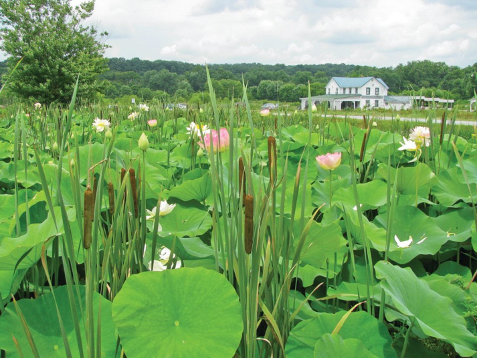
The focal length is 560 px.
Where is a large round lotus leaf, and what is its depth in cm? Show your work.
Pixel: (413, 229)
Edge pixels: (368, 234), (449, 237)
Size in the image = √((449 - 368)² + (237 - 234)²) = 81 px
Real size ≈ 45.0 cm
Depth = focal length × real size / size in the image = 560 × 45.0 / 81 = 311.1 cm
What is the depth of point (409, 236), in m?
3.169
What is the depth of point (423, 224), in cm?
316.6
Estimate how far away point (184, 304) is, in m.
3.093
